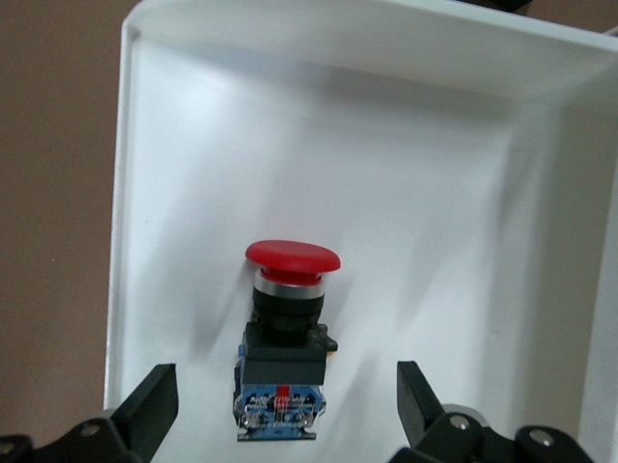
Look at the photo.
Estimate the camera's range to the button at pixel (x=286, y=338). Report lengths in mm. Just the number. 157
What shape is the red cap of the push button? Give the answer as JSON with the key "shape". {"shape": "mushroom-shaped"}
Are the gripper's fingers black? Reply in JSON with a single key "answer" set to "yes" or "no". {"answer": "yes"}
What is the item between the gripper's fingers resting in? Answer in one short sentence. It is resting in a white bin.
